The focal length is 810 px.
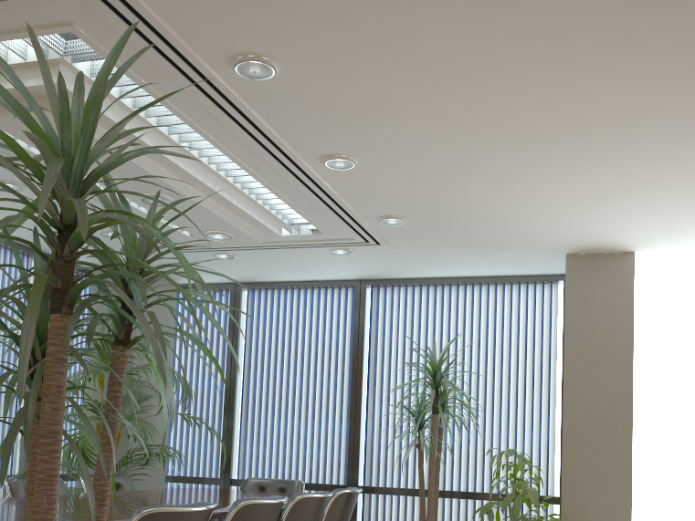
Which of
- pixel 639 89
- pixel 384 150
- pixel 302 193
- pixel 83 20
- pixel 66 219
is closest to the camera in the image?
pixel 66 219

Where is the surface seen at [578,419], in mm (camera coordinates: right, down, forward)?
(2077, 1416, 7079)

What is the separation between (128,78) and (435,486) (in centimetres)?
484

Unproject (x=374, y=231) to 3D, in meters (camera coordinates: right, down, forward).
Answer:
(0.24, -0.24, 7.04)

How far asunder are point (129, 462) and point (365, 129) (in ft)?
16.9

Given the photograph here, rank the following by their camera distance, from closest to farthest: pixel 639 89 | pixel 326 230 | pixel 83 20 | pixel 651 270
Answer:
1. pixel 83 20
2. pixel 639 89
3. pixel 326 230
4. pixel 651 270

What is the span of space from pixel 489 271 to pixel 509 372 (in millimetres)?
1085

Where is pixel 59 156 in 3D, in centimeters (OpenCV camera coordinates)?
(-62, -22, 181)

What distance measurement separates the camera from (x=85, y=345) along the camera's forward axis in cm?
916

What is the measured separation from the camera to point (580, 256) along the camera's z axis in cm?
743

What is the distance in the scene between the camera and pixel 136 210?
6.73m

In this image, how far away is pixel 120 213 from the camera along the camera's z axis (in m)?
1.92

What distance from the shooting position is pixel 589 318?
7271 mm

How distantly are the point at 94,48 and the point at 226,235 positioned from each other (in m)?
2.63

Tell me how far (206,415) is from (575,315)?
4.43m

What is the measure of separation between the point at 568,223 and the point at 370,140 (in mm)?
2239

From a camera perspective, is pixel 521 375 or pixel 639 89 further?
pixel 521 375

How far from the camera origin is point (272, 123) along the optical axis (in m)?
4.91

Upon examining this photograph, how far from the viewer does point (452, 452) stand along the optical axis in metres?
8.33

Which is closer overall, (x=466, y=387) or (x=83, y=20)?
(x=83, y=20)

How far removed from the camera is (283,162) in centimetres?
551

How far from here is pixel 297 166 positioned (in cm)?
556

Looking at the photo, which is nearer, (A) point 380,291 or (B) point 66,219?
(B) point 66,219
